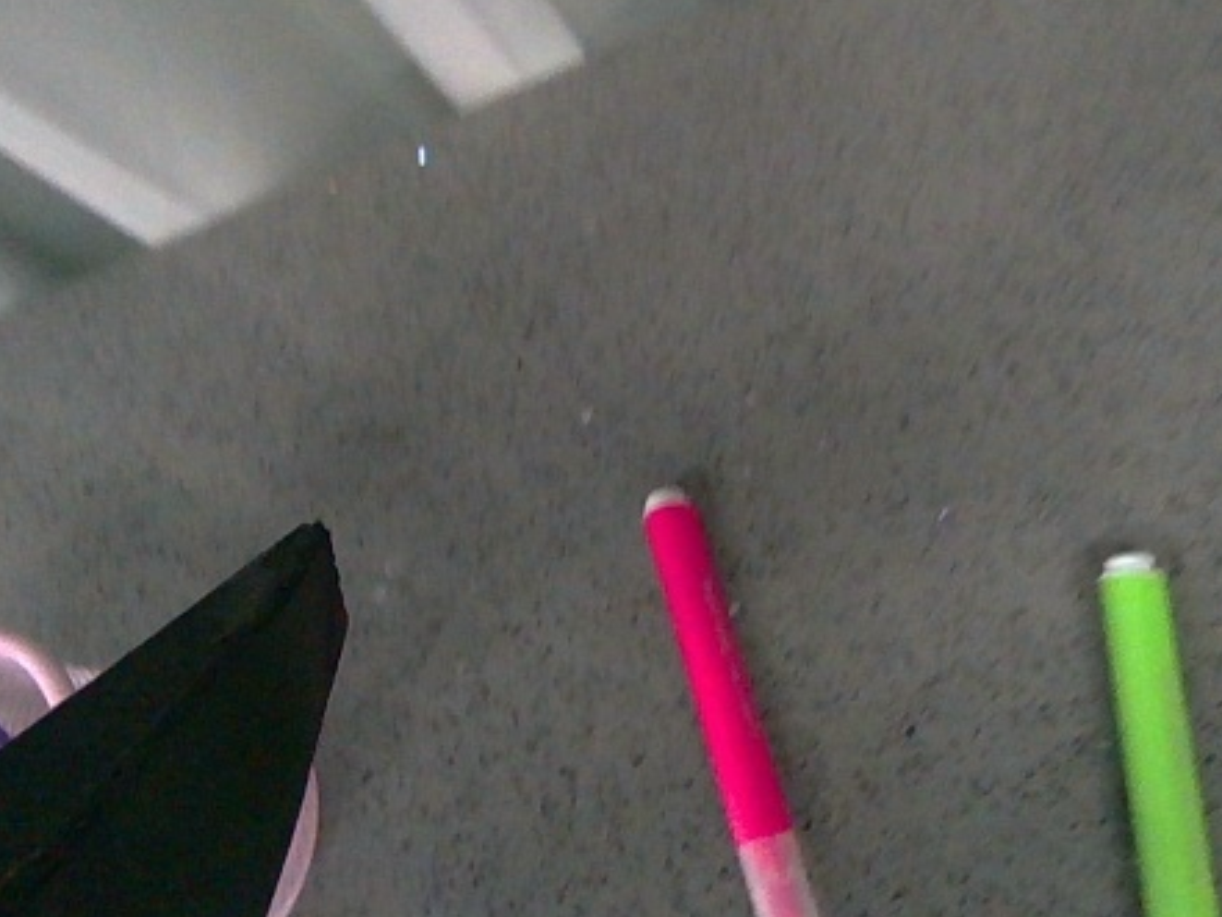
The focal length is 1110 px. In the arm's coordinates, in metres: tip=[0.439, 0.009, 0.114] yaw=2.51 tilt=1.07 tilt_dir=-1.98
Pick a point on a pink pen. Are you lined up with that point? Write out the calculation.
Pink pen: pixel (741, 757)
Spot straight below the gripper: (1010, 794)
Gap right in the image ~ -0.065 m
Gap up in the image ~ 0.008 m
Image right, in the arm's axes = (cos(yaw), sin(yaw)) = (cos(2.51), sin(2.51)) = (-0.807, 0.590)
Image up, in the arm's axes = (-sin(yaw), cos(yaw)) = (-0.590, -0.807)
Move = gap right * image right + gap up * image up = -0.065 * (-0.807, 0.590) + 0.008 * (-0.590, -0.807) = (0.048, -0.045) m
Goal = tip + move = (0.439, 0.009) + (0.048, -0.045) = (0.487, -0.036) m
Length of the move = sqrt(0.048**2 + (-0.045)**2) = 0.066 m
Lined up (within 0.02 m)? 0.066 >= 0.02, so no
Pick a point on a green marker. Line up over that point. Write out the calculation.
Green marker: pixel (1184, 912)
Spot straight below the gripper: (1010, 794)
Gap right in the image ~ 0.035 m
Gap up in the image ~ -0.026 m
Image right, in the arm's axes = (cos(yaw), sin(yaw)) = (cos(2.51), sin(2.51)) = (-0.807, 0.590)
Image up, in the arm's axes = (-sin(yaw), cos(yaw)) = (-0.590, -0.807)
Move = gap right * image right + gap up * image up = 0.035 * (-0.807, 0.590) + (-0.026) * (-0.590, -0.807) = (-0.013, 0.042) m
Goal = tip + move = (0.439, 0.009) + (-0.013, 0.042) = (0.426, 0.051) m
Length of the move = sqrt((-0.013)**2 + 0.042**2) = 0.044 m
Lined up before moving (within 0.02 m)? 0.044 >= 0.02, so no
